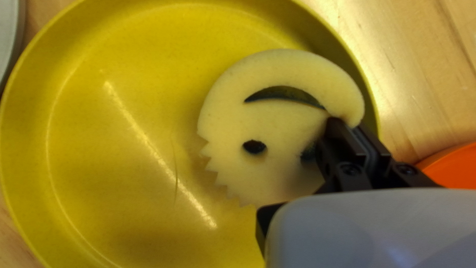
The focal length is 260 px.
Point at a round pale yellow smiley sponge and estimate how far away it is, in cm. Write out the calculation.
Pixel: (277, 119)
Edge pixels: (230, 195), (316, 54)
Size in pixels = √((316 − 230)² + (195 − 54)²) = 165 px
Actual size ≈ 9.9 cm
Distance from the camera = focal length × actual size ÷ size in pixels = 260 × 9.9 ÷ 165 = 15.6 cm
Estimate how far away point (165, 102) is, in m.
0.18
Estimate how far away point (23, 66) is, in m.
0.15
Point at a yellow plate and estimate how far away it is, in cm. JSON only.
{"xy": [114, 149], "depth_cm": 18.9}
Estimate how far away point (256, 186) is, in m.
0.17
